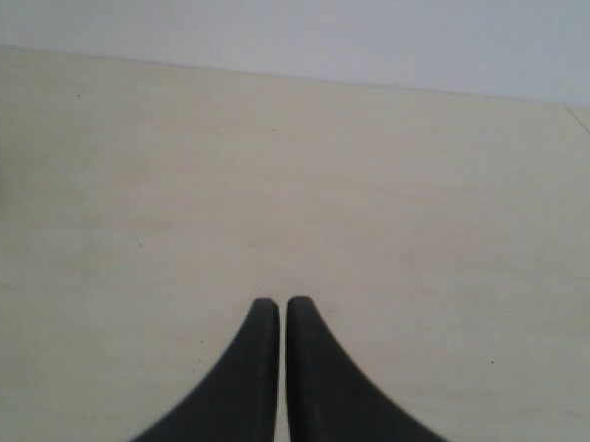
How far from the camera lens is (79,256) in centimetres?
35.8

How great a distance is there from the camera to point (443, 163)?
0.526m

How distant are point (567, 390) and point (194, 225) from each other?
28.5 cm

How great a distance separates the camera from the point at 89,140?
1.576ft

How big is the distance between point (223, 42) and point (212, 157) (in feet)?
0.754

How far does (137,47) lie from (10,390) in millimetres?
495

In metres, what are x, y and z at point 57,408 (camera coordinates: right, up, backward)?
(-0.128, -0.101, -0.268)

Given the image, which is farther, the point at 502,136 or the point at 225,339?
the point at 502,136

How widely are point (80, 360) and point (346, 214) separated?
0.240 meters

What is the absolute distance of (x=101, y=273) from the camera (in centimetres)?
34.8

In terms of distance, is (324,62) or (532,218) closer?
(532,218)

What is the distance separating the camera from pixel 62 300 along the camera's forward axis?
32.5 cm

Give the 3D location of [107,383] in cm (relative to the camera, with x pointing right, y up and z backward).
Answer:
(-10.6, -9.2, -28.3)

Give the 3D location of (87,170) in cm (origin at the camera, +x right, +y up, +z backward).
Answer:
(-18.8, 4.6, -44.1)

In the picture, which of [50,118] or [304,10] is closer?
[50,118]

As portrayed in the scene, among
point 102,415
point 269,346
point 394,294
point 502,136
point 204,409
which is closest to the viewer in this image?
point 204,409

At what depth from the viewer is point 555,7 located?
0.598 m

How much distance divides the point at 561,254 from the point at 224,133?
340 mm

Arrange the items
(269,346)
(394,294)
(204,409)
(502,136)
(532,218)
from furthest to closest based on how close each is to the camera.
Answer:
1. (502,136)
2. (532,218)
3. (394,294)
4. (269,346)
5. (204,409)

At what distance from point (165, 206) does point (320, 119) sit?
239 millimetres

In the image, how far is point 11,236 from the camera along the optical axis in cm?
36.5

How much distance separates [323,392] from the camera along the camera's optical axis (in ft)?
0.252

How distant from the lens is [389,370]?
31.3 centimetres
